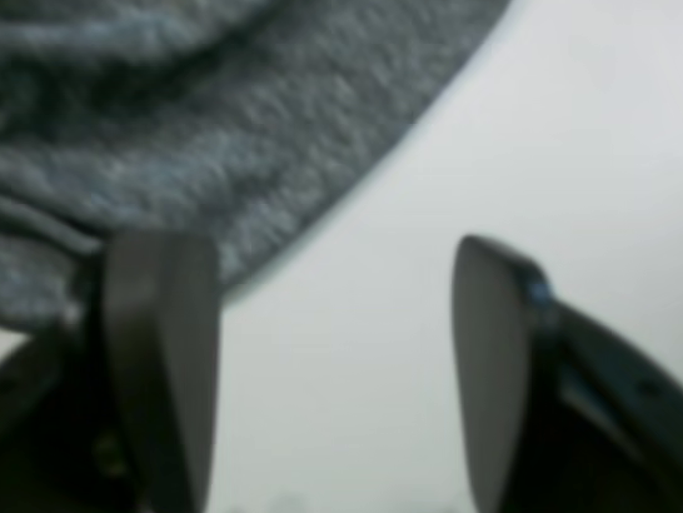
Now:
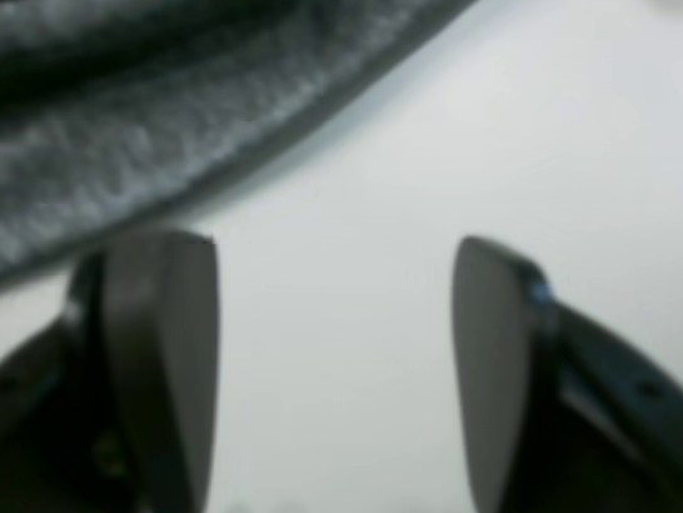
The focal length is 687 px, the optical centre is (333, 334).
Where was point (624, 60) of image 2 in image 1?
[542, 13]
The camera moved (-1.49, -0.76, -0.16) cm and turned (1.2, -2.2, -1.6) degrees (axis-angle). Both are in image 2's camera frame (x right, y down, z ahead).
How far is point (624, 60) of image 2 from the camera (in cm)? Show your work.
Same point in image 1: (542, 13)
Lens distortion: small
With the camera's turn undone = (542, 13) rotated by (-1.2, 2.2, 1.6) degrees = (578, 33)
Shift in x = 578 - 624 = -46 px
Pixels from centre = 578 - 333 = 245 px
Depth = (focal length * move right - pixels from centre * move ahead) / shift = (687 * (-1.49) - 245 * (-0.16)) / (-46) = (-1023.63 - (-39.2)) / (-46) = -984.43 / (-46) = 21.4 cm
